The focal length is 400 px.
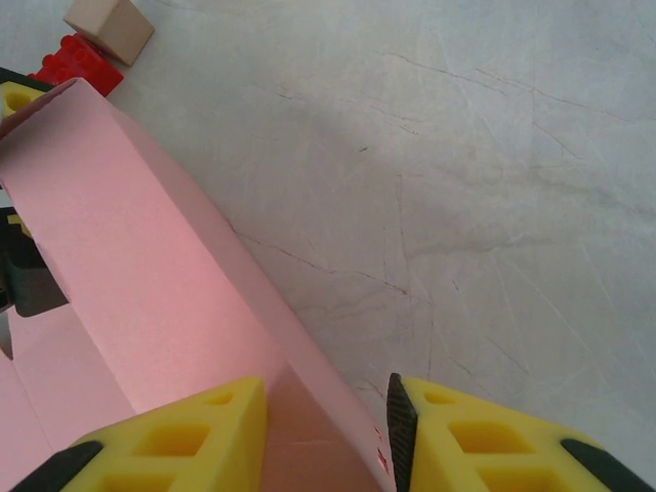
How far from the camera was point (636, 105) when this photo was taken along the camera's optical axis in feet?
0.60

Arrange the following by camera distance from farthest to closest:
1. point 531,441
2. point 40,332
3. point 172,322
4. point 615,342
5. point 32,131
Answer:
point 40,332, point 615,342, point 32,131, point 172,322, point 531,441

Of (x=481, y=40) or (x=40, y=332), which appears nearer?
(x=481, y=40)

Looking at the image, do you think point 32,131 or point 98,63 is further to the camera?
point 98,63

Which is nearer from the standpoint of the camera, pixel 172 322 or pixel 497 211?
pixel 172 322

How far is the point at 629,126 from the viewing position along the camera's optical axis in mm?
182

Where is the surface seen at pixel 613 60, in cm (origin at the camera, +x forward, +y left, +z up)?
(18.9, -13.7, 8.8)

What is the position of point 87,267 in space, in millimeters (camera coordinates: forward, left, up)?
(112, 66, -6)

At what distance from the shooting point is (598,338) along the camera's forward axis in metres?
0.17

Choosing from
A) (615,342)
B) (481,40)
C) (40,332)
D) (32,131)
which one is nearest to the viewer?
(32,131)

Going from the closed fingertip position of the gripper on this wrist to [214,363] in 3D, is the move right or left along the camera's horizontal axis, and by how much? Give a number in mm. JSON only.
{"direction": "left", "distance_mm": 28}

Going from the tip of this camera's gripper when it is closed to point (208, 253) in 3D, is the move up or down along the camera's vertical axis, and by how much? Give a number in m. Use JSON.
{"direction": "up", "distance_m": 0.033}

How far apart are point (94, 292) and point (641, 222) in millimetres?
212

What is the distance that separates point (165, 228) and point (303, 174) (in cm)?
11.4

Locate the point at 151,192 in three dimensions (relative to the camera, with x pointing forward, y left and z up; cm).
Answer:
(11.3, 4.8, 1.6)

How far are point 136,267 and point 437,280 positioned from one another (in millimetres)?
131

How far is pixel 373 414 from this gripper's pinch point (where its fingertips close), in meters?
0.10

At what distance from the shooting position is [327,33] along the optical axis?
227mm

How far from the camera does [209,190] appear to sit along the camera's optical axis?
0.22 meters

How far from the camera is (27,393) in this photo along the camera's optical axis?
22.1 cm

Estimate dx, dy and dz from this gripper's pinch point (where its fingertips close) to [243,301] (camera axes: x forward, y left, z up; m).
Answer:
(0.007, 0.021, 0.022)

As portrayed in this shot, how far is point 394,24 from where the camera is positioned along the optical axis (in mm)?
219

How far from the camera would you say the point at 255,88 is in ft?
0.76

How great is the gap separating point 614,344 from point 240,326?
159mm

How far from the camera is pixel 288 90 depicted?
226 millimetres

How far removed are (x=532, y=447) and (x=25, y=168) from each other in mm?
150

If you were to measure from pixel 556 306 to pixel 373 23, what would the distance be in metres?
0.17
